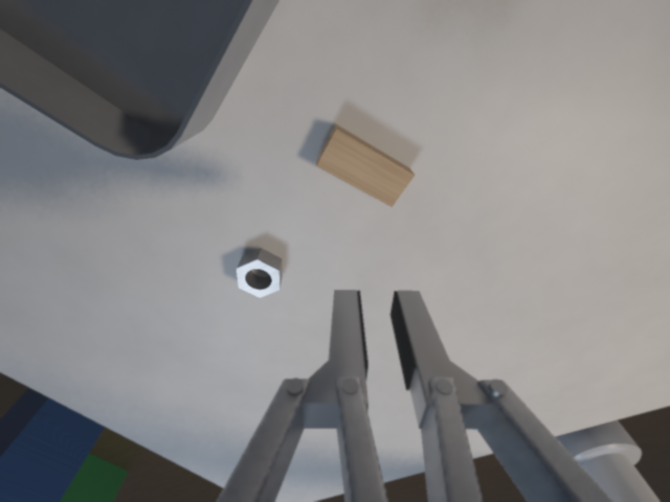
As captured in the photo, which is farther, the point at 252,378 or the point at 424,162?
the point at 252,378

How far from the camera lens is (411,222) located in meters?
0.23

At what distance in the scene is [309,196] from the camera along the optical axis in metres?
0.22

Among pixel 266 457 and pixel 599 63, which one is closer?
pixel 266 457

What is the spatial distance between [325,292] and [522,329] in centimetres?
19.6

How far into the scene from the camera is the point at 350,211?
226mm

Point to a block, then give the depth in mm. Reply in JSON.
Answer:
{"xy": [363, 166], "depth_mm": 193}

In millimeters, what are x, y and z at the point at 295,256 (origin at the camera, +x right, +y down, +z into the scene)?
(-32, 5, 247)

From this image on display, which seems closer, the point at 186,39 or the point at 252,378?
the point at 186,39

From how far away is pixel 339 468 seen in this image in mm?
444

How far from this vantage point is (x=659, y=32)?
170 millimetres

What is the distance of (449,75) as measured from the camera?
0.591 feet

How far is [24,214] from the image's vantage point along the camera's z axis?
22.4 centimetres

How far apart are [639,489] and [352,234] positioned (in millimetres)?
461

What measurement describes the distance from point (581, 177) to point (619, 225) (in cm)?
5.9

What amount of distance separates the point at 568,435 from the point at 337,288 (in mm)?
408

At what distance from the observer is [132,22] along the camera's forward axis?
0.16 metres

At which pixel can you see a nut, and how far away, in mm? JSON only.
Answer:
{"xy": [255, 280], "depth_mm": 251}

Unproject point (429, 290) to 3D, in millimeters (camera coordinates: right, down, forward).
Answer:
(82, 34, 267)
